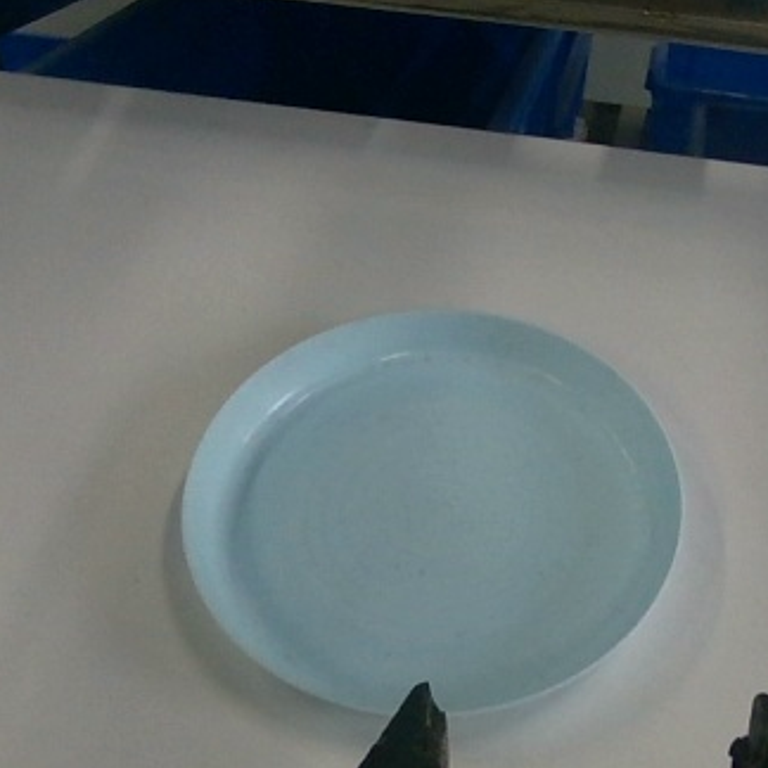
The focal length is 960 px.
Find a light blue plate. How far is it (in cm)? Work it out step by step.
Pixel: (434, 496)
Edges: (183, 513), (679, 513)
Span in the image = 679 - 183 = 496 px
Physical span ≈ 18.1 cm
Distance from the camera = focal length · physical span / span in the image = 960 · 18.1 / 496 = 35.0 cm
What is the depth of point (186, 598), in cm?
34.3
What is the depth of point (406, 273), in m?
0.448
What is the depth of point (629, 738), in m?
0.316
